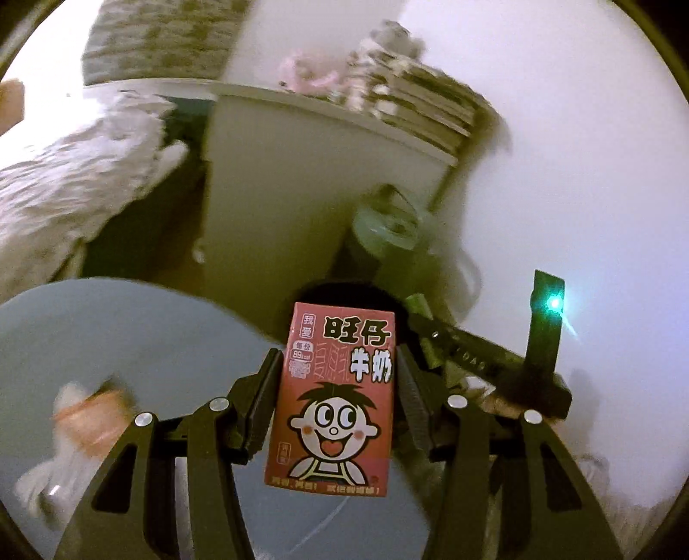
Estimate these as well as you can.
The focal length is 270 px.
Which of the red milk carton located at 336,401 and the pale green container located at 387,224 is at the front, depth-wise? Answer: red milk carton
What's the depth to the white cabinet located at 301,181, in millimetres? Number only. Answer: 564
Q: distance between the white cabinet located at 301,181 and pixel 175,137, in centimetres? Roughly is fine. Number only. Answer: 88
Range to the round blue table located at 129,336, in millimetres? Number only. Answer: 191
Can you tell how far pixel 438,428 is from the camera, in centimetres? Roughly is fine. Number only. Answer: 7
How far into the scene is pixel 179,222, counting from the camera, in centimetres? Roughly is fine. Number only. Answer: 111
